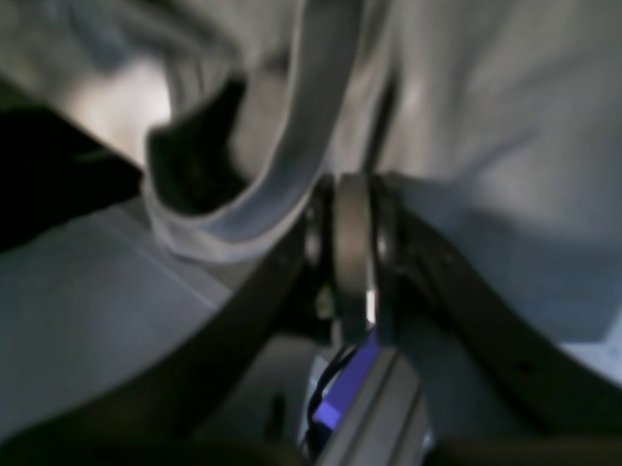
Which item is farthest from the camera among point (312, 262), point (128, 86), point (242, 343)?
point (128, 86)

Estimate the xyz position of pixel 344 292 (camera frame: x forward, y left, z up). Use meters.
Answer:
(0.093, -0.008, -0.013)

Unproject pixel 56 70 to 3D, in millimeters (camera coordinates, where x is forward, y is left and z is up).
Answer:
(298, 172, 111)

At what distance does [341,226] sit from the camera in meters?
0.093

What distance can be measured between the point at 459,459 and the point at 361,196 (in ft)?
0.218

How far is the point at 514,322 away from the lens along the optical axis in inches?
2.51

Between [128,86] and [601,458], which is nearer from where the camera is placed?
[601,458]

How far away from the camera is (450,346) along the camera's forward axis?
0.224ft

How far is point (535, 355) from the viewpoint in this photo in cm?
5.7

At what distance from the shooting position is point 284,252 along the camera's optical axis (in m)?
0.089

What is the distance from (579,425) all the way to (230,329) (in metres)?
0.050

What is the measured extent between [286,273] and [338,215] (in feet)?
0.067

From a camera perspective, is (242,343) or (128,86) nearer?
(242,343)

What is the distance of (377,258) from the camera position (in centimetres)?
9.3

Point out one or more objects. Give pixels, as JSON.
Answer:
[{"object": "cloth", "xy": [515, 140]}]

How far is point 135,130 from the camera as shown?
0.287 metres

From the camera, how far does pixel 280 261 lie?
0.086 m

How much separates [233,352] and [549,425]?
43mm
